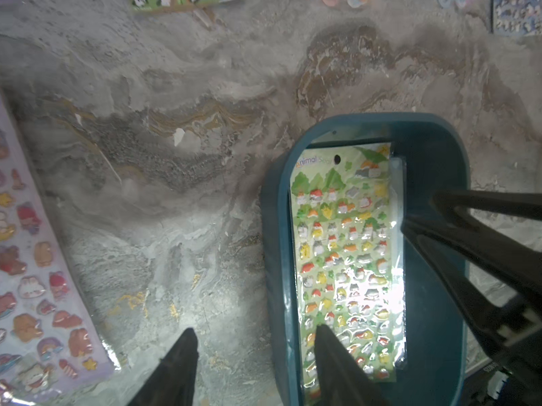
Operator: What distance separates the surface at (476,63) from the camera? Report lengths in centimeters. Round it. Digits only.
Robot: 28
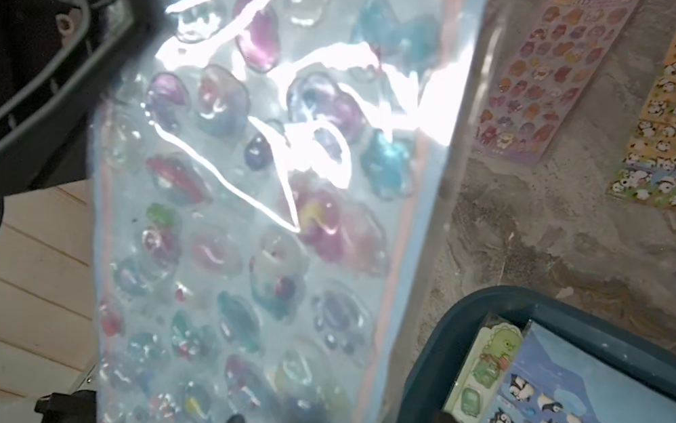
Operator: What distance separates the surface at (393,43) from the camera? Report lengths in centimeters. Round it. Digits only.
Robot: 7
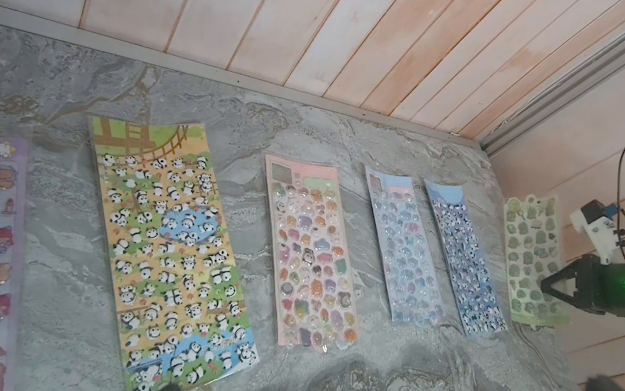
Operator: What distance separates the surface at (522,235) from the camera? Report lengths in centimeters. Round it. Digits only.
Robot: 60
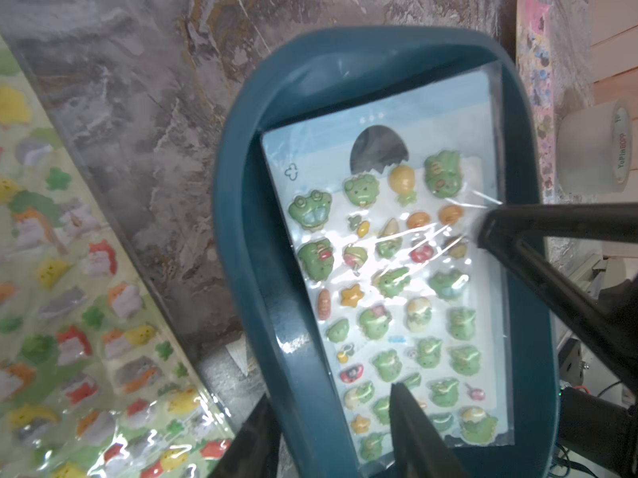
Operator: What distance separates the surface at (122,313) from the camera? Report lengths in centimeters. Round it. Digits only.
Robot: 11
